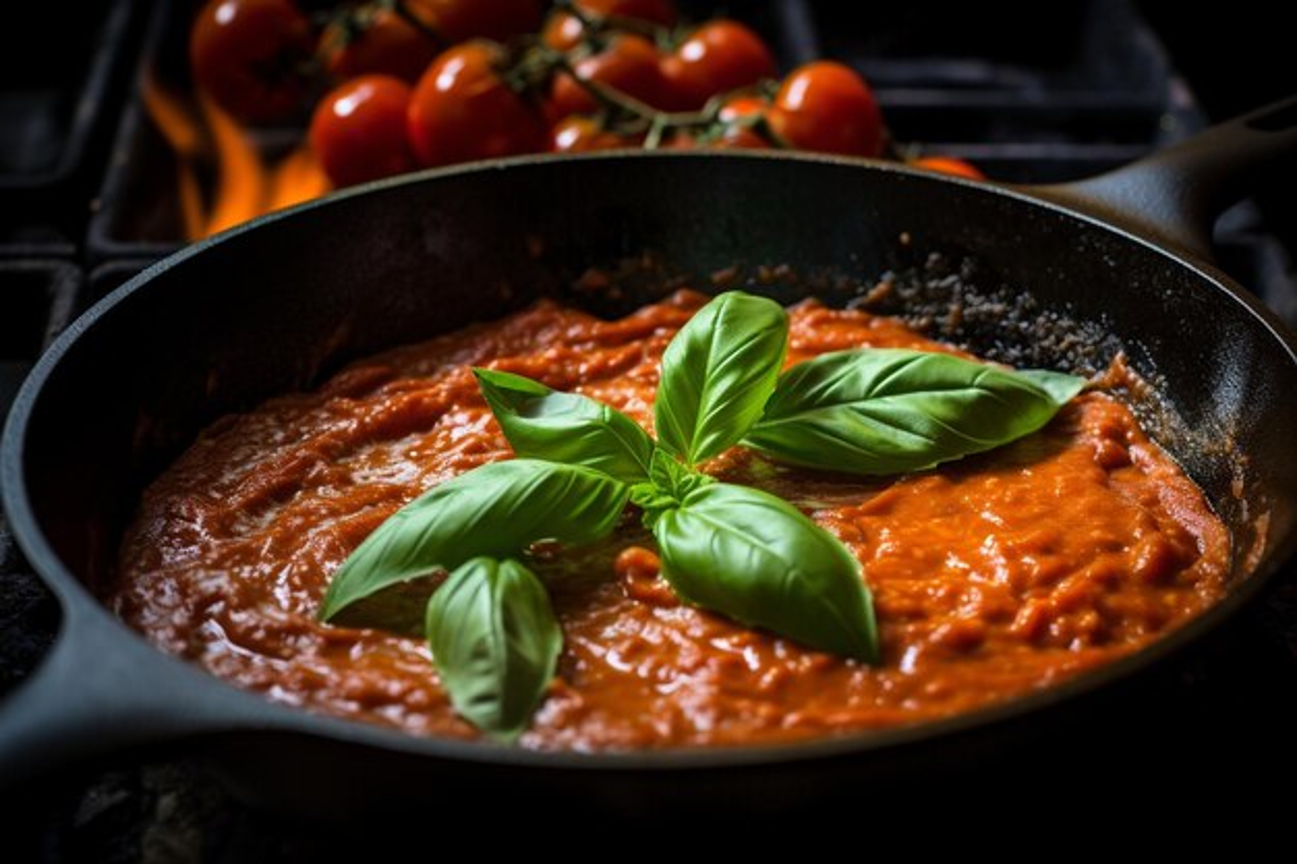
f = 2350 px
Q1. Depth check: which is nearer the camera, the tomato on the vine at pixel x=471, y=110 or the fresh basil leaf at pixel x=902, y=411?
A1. The fresh basil leaf.

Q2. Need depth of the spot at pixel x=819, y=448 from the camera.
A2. 483 mm.

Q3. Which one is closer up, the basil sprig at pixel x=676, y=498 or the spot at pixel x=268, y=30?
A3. The basil sprig at pixel x=676, y=498.

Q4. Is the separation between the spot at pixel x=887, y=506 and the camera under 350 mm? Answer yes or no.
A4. No.

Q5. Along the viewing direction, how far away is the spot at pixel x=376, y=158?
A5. 664 mm.

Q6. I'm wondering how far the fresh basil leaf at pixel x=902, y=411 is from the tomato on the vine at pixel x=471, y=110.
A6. 208 mm.

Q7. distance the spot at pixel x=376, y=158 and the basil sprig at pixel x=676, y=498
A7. 238 mm.

